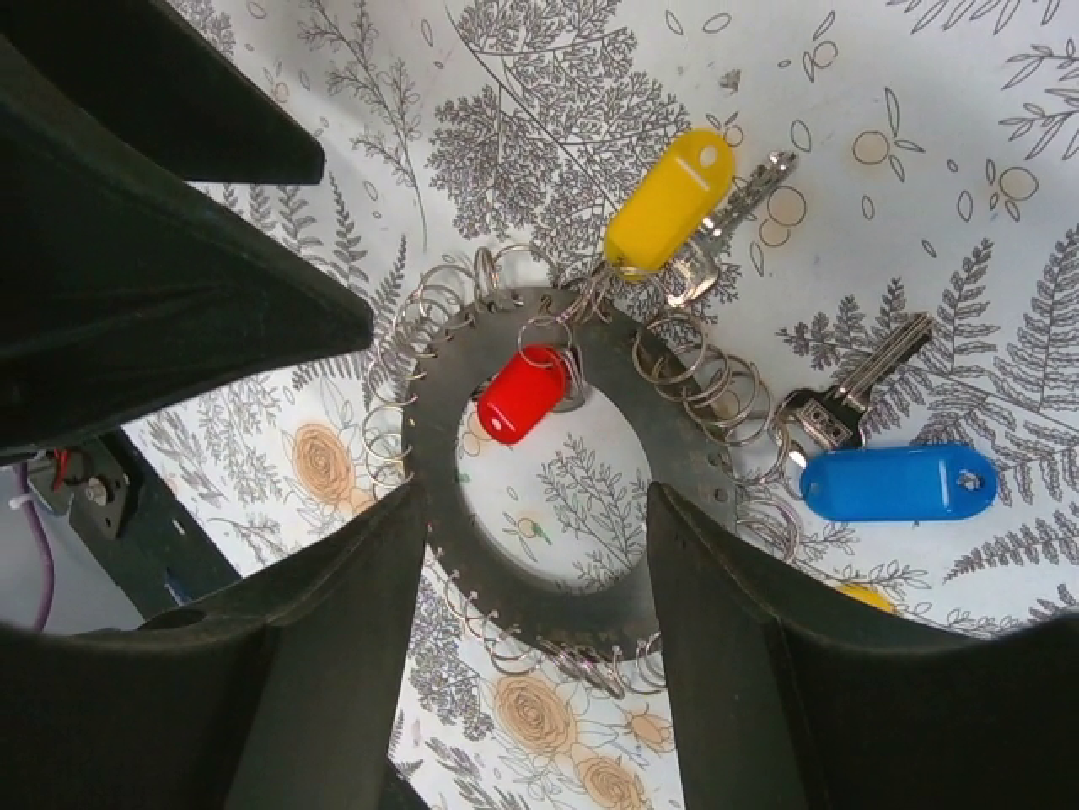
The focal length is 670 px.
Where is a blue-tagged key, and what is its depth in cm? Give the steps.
Pixel: (923, 481)
Opposite edges: (896, 448), (900, 520)
Size in the image = sqrt((900 - 896)^2 + (520 - 448)^2) = 72 px
Real size ≈ 2.0 cm
Distance = focal length * real size / size in the image = 670 * 2.0 / 72 = 18.6 cm
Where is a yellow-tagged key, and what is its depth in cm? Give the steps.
Pixel: (687, 184)
Opposite edges: (623, 265), (721, 139)
Size in the image = sqrt((721 - 623)^2 + (265 - 139)^2) = 160 px
Real size ≈ 4.5 cm
Distance = focal length * real size / size in the image = 670 * 4.5 / 160 = 18.8 cm
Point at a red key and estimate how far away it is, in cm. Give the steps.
Pixel: (526, 388)
Opposite edges: (503, 371), (546, 414)
Size in the image = sqrt((546 - 503)^2 + (414 - 371)^2) = 61 px
Real size ≈ 2.1 cm
Distance = focal length * real size / size in the image = 670 * 2.1 / 61 = 23.1 cm
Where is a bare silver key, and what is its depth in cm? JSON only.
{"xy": [830, 414], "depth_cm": 18.8}
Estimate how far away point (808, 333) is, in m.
0.186
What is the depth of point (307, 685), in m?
0.074
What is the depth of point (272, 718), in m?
0.065
